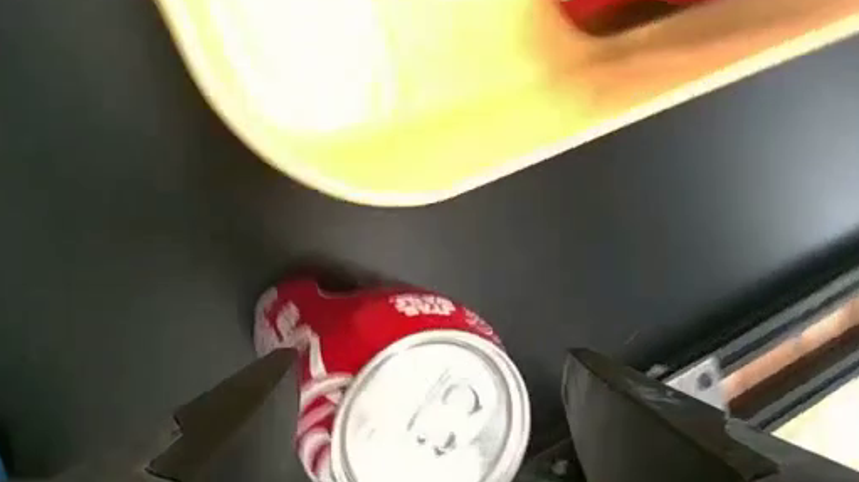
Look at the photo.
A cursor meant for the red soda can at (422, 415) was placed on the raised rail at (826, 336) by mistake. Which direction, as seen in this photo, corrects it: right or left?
left
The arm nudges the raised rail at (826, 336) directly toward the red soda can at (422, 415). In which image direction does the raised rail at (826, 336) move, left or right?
left
